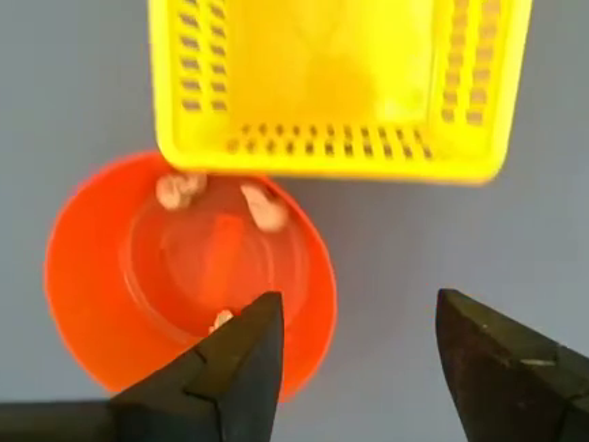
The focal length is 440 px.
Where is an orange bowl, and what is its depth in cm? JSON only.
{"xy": [188, 294], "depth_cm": 22.1}
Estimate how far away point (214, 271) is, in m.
0.217
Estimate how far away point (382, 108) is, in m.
0.189
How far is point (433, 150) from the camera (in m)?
0.160
